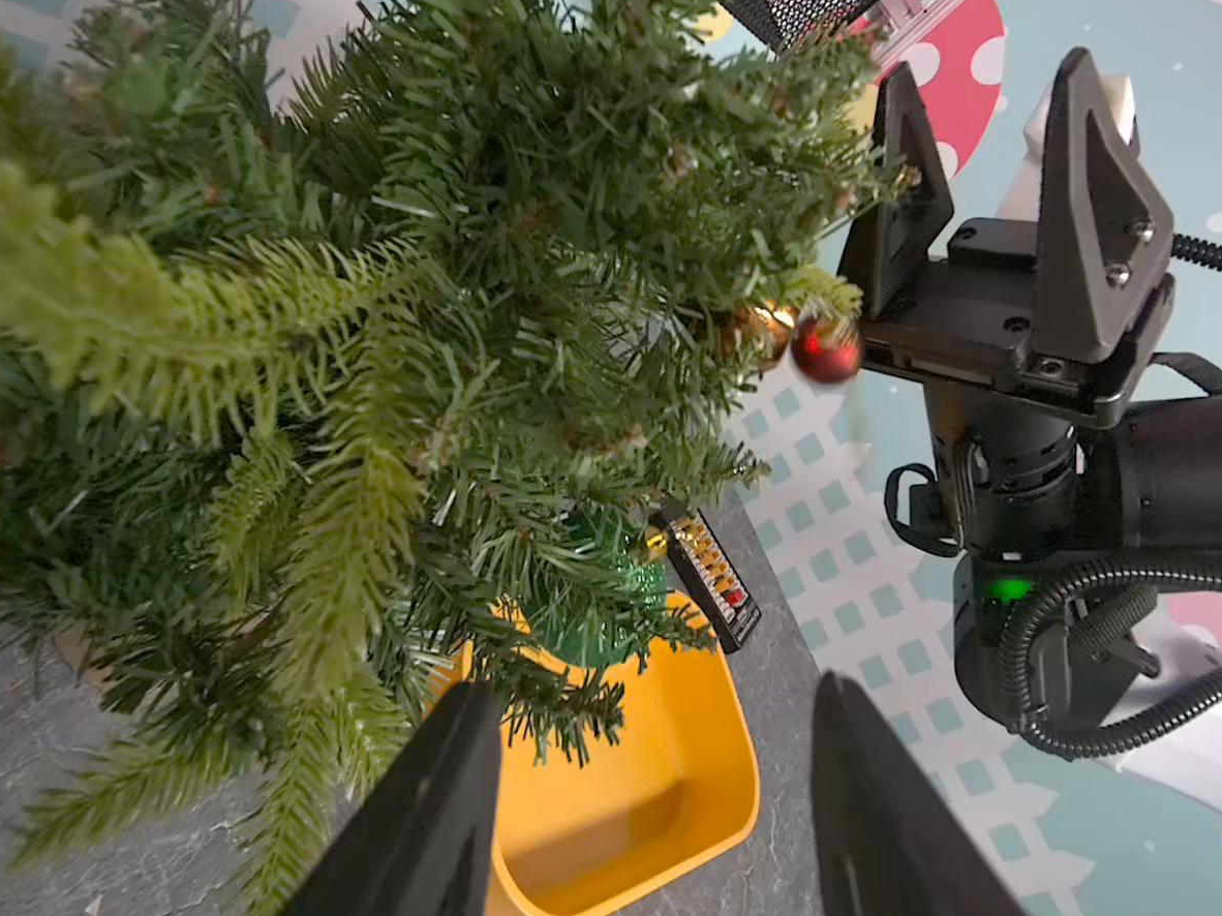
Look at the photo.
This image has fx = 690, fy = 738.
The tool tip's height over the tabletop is 310 millimetres.
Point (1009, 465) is 344 millimetres above the tabletop.
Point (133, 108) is 275 millimetres above the tabletop.
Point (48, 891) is 0 millimetres above the tabletop.
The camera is 381 millimetres above the tabletop.
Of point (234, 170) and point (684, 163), point (234, 170) is lower.
